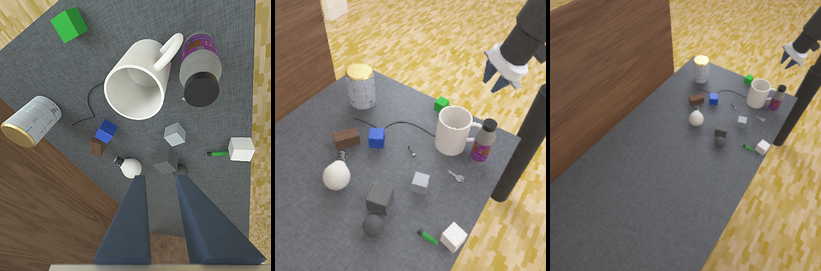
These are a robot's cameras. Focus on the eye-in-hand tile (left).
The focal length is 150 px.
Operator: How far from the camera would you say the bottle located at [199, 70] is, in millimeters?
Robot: 144 mm
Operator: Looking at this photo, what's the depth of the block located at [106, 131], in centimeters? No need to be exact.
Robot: 36 cm
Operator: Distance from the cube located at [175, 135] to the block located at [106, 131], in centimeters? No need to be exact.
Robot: 16 cm
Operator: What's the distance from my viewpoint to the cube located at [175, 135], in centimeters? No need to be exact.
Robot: 32 cm
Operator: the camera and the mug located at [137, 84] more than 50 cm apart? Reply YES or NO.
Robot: NO
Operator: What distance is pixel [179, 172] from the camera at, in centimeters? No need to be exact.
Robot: 41 cm
